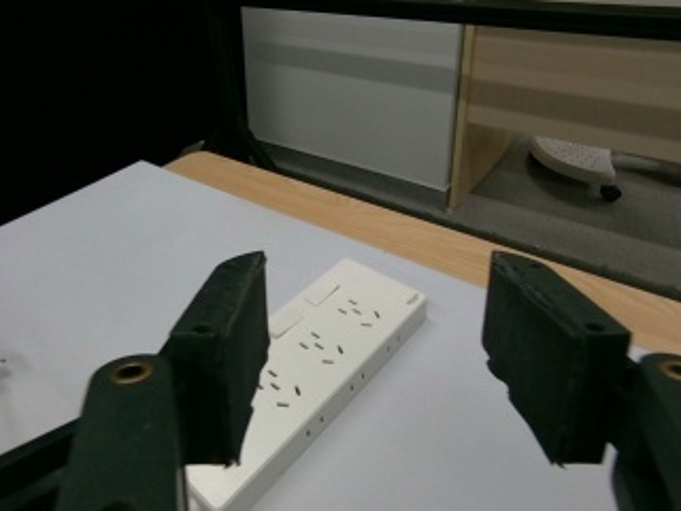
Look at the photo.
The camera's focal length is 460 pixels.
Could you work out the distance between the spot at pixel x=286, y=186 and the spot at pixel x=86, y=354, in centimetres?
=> approximately 33 centimetres
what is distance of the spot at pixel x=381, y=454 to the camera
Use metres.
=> approximately 0.29 metres
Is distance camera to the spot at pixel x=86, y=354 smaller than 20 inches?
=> yep
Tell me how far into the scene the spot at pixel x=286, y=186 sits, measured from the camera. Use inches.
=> approximately 24 inches
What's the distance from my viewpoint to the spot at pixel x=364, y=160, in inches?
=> approximately 69 inches
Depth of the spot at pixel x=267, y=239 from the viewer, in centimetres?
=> approximately 48 centimetres
